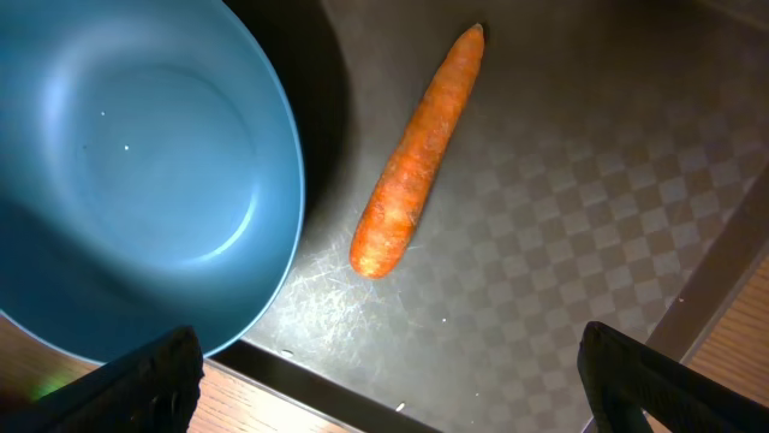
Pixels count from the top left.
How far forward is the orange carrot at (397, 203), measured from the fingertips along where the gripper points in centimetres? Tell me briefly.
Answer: About 10.7 cm along the axis.
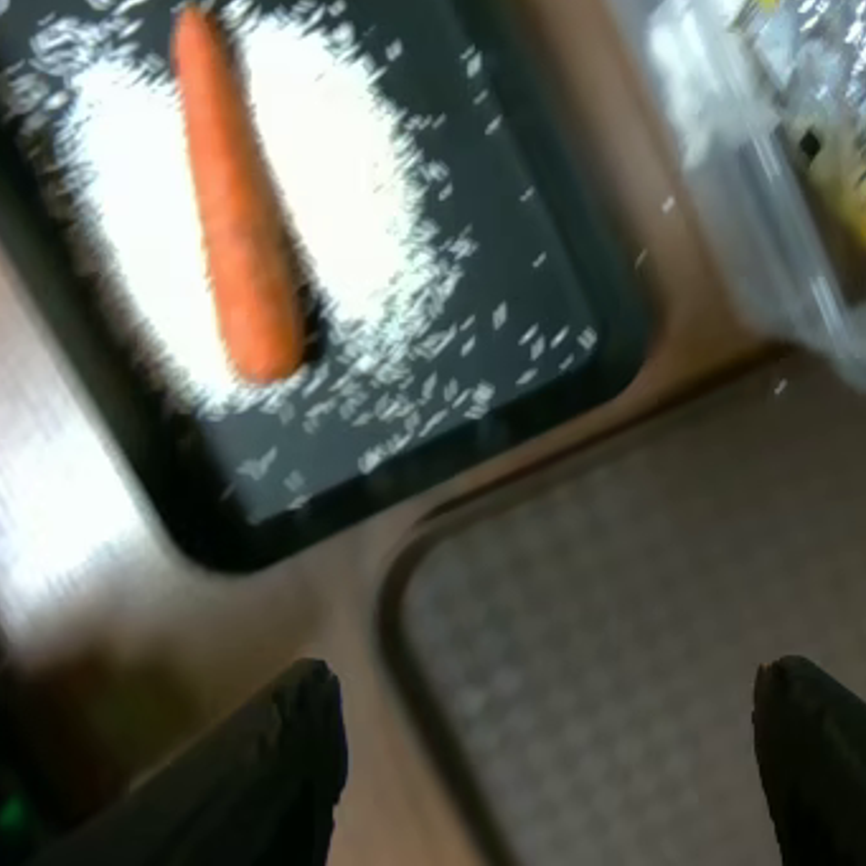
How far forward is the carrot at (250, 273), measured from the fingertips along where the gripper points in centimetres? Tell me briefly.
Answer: About 21.2 cm along the axis.
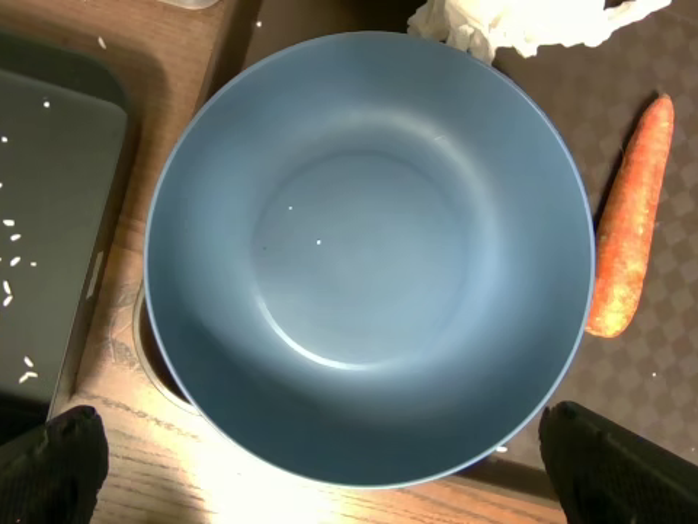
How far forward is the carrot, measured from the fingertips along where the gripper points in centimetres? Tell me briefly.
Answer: About 15.9 cm along the axis.
